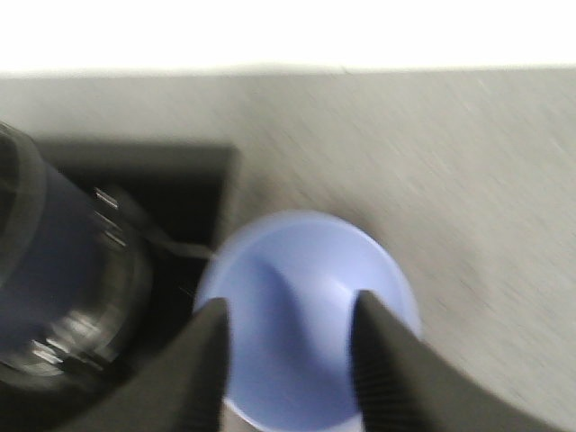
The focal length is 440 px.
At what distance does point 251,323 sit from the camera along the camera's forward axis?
35.4cm

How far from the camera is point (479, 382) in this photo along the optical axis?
0.328 metres

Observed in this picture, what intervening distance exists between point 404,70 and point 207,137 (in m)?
0.228

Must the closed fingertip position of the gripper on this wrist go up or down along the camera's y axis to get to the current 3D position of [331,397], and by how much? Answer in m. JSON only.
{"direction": "down", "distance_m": 0.102}

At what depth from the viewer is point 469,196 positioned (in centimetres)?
40.0

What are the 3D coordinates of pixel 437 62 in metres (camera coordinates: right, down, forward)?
(0.158, -0.155, 0.477)

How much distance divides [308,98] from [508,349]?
1.018 feet

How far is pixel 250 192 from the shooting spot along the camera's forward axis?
0.447 metres

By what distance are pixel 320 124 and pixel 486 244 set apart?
0.203m

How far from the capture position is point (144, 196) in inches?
18.33

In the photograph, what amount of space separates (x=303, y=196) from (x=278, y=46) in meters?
0.182

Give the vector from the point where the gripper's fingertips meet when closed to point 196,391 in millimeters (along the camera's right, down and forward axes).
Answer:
(-17, 0, -41)

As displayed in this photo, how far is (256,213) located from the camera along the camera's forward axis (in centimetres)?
43.3

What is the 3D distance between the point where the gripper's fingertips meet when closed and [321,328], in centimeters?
25.4

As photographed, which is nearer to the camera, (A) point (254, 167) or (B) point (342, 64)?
(A) point (254, 167)

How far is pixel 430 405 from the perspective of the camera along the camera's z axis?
0.065 metres

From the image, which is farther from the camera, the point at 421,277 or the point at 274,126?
the point at 274,126

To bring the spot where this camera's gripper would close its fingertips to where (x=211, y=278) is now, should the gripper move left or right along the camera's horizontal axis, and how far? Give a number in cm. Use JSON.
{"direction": "left", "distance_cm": 6.1}

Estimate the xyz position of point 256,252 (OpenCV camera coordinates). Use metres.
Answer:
(-0.028, 0.036, 0.342)

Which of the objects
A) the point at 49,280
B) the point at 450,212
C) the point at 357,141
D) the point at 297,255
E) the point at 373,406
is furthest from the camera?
the point at 357,141

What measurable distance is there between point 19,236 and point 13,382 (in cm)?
18.2

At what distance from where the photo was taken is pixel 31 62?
56.8cm

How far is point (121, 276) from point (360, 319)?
35.6 centimetres

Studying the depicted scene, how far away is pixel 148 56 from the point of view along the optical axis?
0.534 m

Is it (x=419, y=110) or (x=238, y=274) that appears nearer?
(x=238, y=274)

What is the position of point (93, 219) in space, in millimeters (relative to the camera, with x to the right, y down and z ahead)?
(-162, 10, 362)

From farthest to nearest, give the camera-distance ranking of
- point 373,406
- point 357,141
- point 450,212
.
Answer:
point 357,141 > point 450,212 > point 373,406
